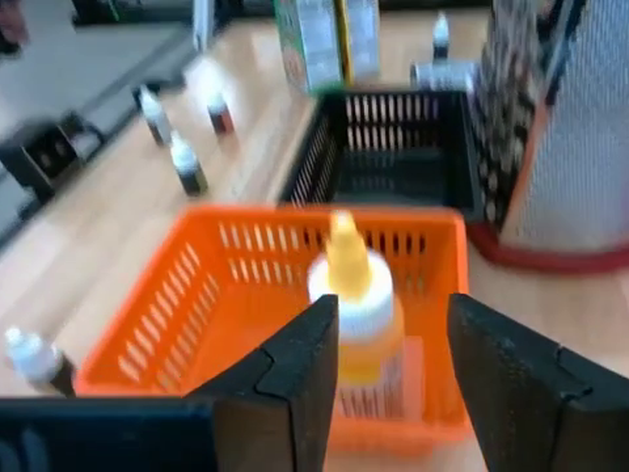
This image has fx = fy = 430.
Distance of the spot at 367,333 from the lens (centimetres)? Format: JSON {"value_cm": 13.4}
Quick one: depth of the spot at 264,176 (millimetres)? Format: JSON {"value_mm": 360}
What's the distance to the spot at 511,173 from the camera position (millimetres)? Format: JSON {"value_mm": 224}
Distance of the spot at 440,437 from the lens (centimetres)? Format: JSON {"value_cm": 13.6}
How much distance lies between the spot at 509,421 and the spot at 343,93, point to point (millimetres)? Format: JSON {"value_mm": 304}
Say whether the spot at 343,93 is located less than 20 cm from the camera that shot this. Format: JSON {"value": false}
